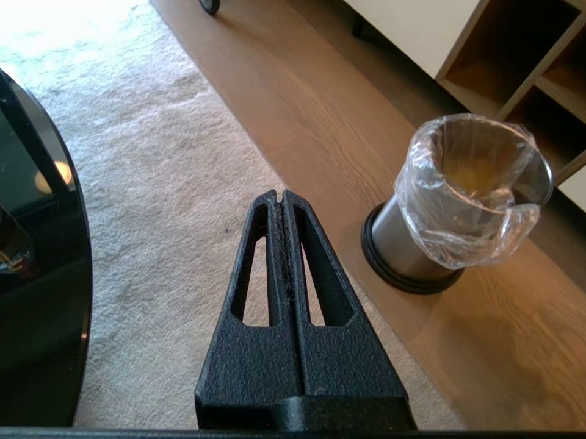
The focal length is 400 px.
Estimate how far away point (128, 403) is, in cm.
70.8
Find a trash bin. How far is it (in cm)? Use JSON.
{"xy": [455, 221], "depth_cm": 60.4}
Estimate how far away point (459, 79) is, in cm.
99.3
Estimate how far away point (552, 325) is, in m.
0.824
